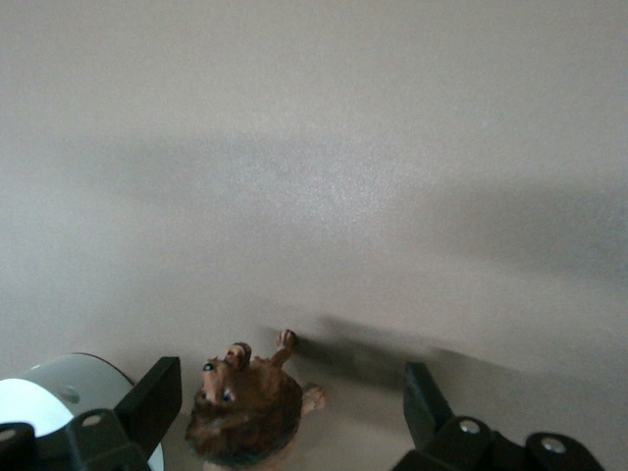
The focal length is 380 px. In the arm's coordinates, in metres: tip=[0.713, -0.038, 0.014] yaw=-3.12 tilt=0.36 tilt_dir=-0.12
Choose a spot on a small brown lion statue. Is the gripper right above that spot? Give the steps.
Small brown lion statue: at (250, 417)
Where the gripper would land: (293, 383)
Offset right in the picture ≈ 0.007 m (measured in the arm's xy plane; from this camera angle, the point appears left of the landing spot)
Offset up in the picture ≈ 0.009 m (measured in the arm's xy plane; from this camera angle, the point appears below the landing spot)
Picture right, in the arm's axes = (cos(yaw), sin(yaw)) = (cos(-3.12), sin(-3.12)) = (-1.000, -0.022)
Picture up, in the arm's axes = (-sin(yaw), cos(yaw)) = (0.022, -1.000)
Move = offset right × picture right + offset up × picture up = 0.007 × (-1.000, -0.022) + 0.009 × (0.022, -1.000) = (-0.007, -0.009) m
Goal = tip + move = (0.713, -0.038) + (-0.007, -0.009) = (0.706, -0.047) m
Length of the move = √((-0.007)² + (-0.009)²) = 0.011 m
Lined up (within 0.02 m)? 0.011 < 0.02, so yes
